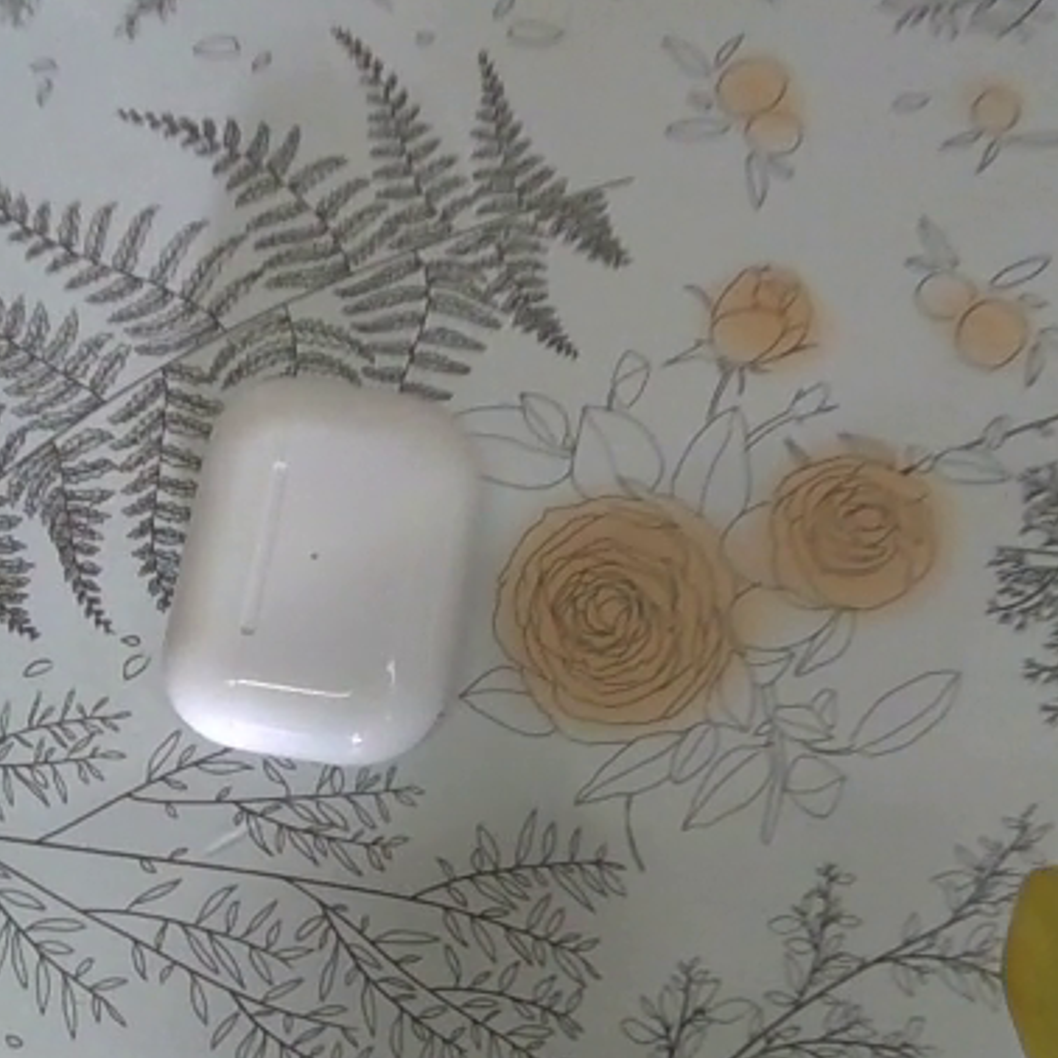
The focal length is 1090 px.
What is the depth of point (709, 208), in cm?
19.3
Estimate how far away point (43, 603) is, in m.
0.187
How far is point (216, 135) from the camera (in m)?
0.203
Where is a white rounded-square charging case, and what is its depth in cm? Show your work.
Pixel: (323, 583)
Edge pixels: (293, 755), (356, 389)
Size in the image = √((356 - 293)² + (755 - 389)²) = 371 px
Actual size ≈ 5.7 cm
Distance from the camera = focal length · actual size / size in the image = 1090 · 5.7 / 371 = 16.7 cm
